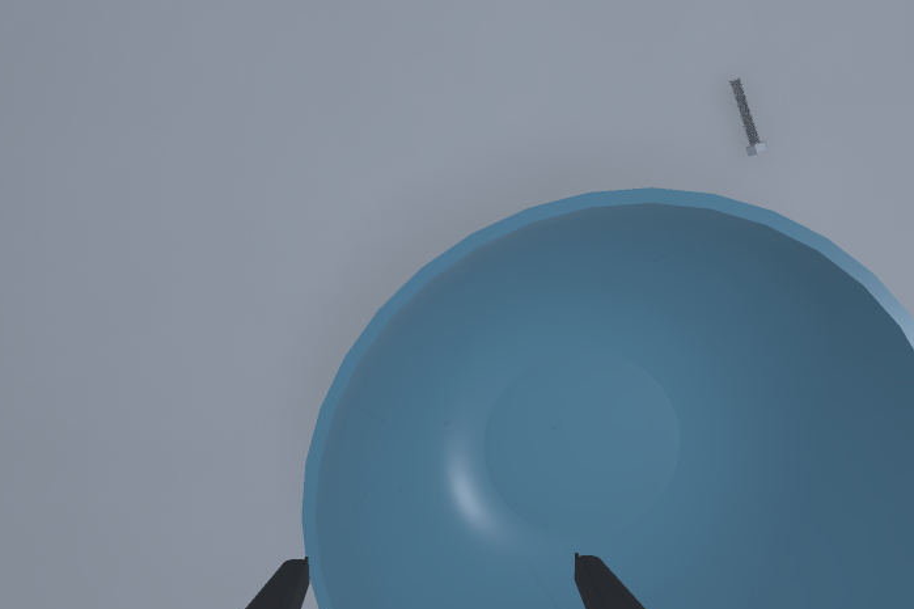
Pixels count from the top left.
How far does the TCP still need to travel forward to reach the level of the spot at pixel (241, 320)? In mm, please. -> Along the gripper's pointing direction, the spot at pixel (241, 320) lies ahead of the fingertips by 63 mm.
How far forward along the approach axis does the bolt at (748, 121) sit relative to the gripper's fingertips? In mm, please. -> The fingertips would come level with the bolt at (748, 121) after a forward move of 59 mm.
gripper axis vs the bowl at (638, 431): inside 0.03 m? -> No
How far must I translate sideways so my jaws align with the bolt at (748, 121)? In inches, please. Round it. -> The TCP must translate sideways to align with the bolt at (748, 121), by 3 in right.
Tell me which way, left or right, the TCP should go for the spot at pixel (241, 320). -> The spot at pixel (241, 320) is positioned to the gripper's left.
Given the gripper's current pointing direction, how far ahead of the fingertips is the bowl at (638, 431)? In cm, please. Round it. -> The approach depth from the fingertips to the bowl at (638, 431) is about 6 cm.
